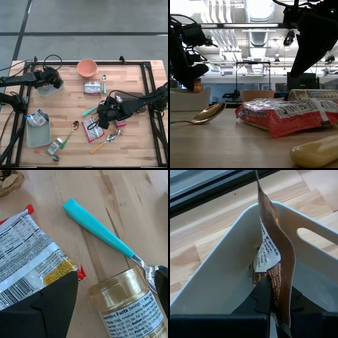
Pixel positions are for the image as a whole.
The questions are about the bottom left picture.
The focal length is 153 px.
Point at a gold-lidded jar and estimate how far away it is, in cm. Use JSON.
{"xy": [129, 303], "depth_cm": 13.4}
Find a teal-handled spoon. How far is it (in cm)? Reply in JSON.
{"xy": [105, 233], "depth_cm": 19.5}
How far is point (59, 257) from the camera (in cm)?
15.9
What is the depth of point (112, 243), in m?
0.194
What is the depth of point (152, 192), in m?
0.237
